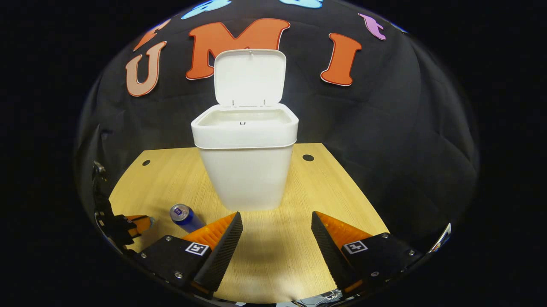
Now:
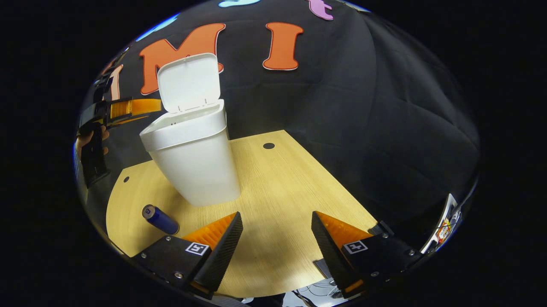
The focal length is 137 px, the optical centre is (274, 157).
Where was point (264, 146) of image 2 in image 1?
[303, 157]
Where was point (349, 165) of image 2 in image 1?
[374, 187]
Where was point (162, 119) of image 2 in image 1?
[213, 111]
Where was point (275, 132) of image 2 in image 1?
[314, 145]
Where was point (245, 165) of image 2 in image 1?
hidden
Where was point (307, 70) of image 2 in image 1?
[358, 88]
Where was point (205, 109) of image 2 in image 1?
[262, 111]
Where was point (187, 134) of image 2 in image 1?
[257, 138]
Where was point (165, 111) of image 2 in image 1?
[216, 102]
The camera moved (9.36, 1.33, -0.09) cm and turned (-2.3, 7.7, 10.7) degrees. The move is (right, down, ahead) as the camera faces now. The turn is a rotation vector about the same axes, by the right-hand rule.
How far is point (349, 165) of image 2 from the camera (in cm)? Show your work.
Match in image 1: (374, 187)
Lens distortion: too large to triangulate
Depth ≈ 73.8 cm
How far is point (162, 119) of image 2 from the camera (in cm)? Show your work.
Match in image 1: (213, 111)
Lens distortion: too large to triangulate
Depth ≈ 27.2 cm
